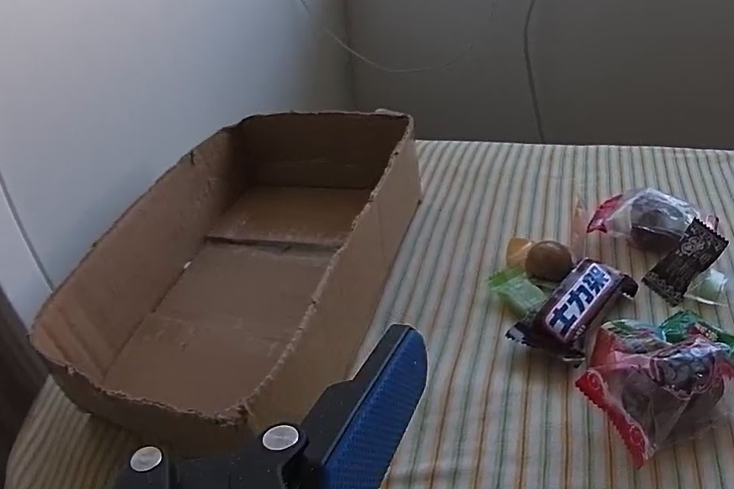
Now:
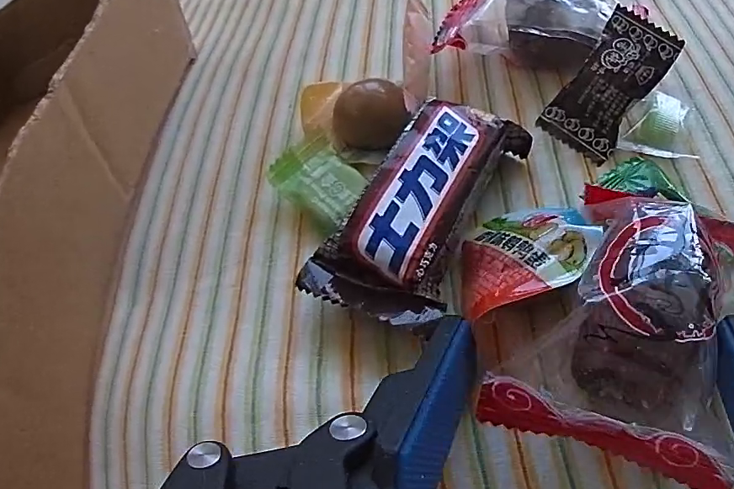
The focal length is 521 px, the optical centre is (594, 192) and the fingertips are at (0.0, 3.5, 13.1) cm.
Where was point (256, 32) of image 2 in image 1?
[466, 194]
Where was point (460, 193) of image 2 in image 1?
[599, 306]
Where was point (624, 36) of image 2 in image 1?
[696, 236]
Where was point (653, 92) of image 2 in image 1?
[708, 268]
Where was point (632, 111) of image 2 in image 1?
[696, 278]
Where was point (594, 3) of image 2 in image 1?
[683, 214]
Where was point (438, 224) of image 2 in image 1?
[587, 318]
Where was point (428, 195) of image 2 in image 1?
[583, 304]
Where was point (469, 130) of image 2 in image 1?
[606, 277]
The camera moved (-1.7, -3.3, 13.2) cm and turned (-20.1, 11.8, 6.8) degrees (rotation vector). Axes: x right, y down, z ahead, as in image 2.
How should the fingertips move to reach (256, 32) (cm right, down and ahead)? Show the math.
Match in image 1: (466, 194)
Lens distortion: too large to triangulate
Depth by eye ≈ 19.8 cm
Right of the camera ≈ -15.9 cm
Down from the camera ≈ -7.5 cm
From the fingertips = (right, down, depth) - fingertips = (-15.9, -7.5, 19.8) - (0.0, 3.5, 13.1) = (-15.9, -11.0, 6.7) cm
Between the fingers? no
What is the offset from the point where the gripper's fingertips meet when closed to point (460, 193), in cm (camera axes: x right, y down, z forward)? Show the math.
Match in image 1: (599, 306)
Lens distortion: small
With the camera's turn undone = (599, 306) rotated by (20.1, -11.8, -6.8) degrees = (493, 126)
Disparity in y = 126 - 193 = -67 px
Pixels from centre = 126 - 192 = -66 px
Depth = (focal length · move down - pixels from centre · move ahead) / disparity = (521 · (-3.3) - (-66) · 13.2) / (-67) = (-1719.3 - (-871.2)) / (-67) = -848.1 / (-67) = 12.7 cm
Right of the camera = (x - centre x) · depth / focal length = (460 - 594) · 12.7 / 521 = -3.3 cm
Down from the camera = (y - centre y) · depth / focal length = (193 - 192) · 12.7 / 521 = 0.0 cm
From the fingertips = (right, down, depth) - fingertips = (-3.3, 0.0, 12.7) - (0.0, 3.5, 13.1) = (-3.3, -3.5, -0.4) cm
Between the fingers? no
